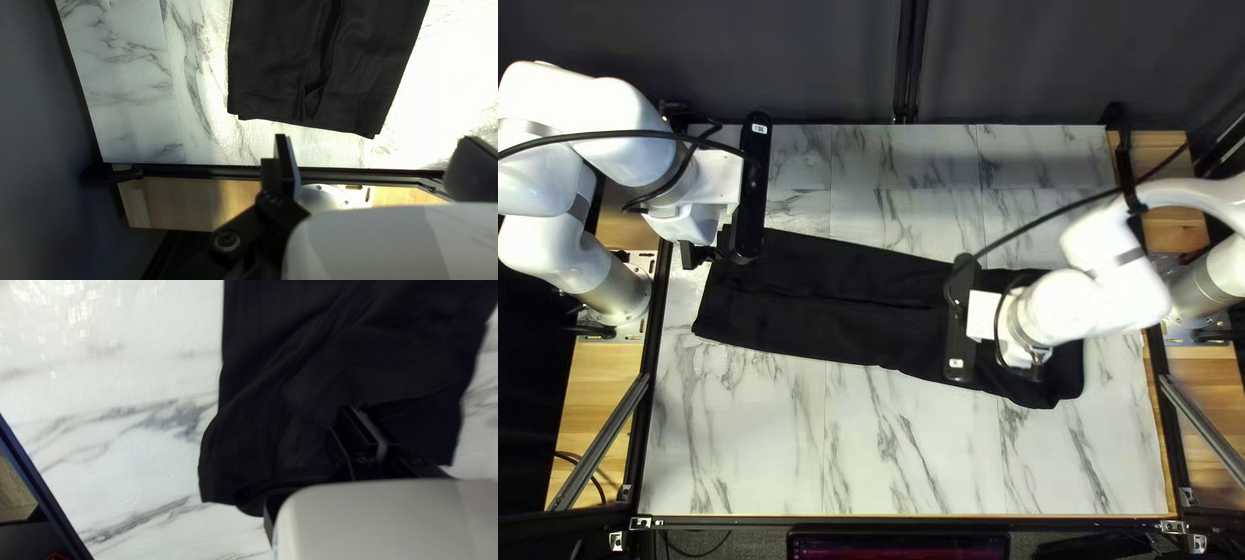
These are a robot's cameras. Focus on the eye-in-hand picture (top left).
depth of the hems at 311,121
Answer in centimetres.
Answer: About 43.1 centimetres from the camera.
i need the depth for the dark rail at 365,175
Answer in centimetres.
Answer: 45.7 centimetres.
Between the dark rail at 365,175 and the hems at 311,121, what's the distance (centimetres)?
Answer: Roughly 12.7 centimetres.
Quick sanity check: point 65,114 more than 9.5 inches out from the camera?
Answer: Yes
